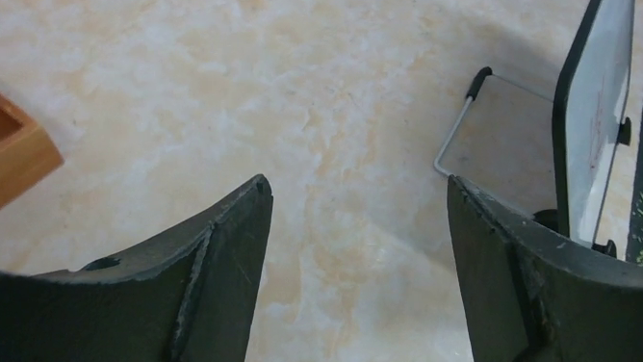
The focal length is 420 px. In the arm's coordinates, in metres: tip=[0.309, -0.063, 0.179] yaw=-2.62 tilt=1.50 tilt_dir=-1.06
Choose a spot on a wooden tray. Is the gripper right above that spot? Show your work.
Wooden tray: at (2, 155)
Going straight down, the gripper lands at: (325, 305)
Error right in the picture ~ -0.211 m
Error up in the picture ~ 0.067 m
Picture right, in the arm's axes = (cos(yaw), sin(yaw)) = (cos(-2.62), sin(-2.62)) = (-0.867, -0.498)
Picture up, in the arm's axes = (-sin(yaw), cos(yaw)) = (0.498, -0.867)
Move = error right * picture right + error up * picture up = -0.211 * (-0.867, -0.498) + 0.067 * (0.498, -0.867) = (0.216, 0.047) m
Target = tip + move = (0.309, -0.063) + (0.216, 0.047) = (0.525, -0.016) m
Distance to move = sqrt(0.216**2 + 0.047**2) = 0.221 m
Lined up (within 0.02 m)? 0.221 >= 0.02, so no
